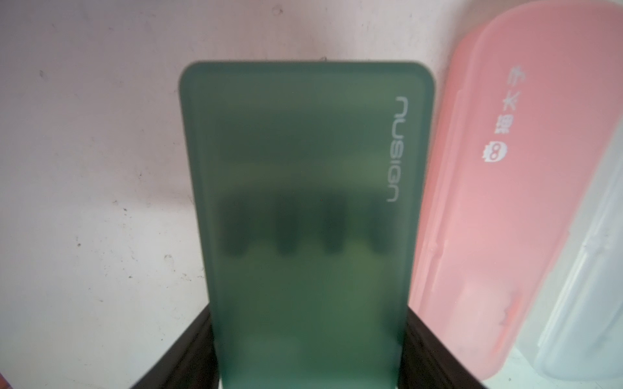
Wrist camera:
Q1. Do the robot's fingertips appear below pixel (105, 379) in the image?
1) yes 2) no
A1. 2

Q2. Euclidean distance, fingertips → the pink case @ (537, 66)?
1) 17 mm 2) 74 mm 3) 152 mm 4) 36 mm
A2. 3

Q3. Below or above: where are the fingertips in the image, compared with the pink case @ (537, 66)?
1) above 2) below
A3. 2

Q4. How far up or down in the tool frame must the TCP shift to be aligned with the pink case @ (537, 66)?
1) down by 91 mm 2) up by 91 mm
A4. 2

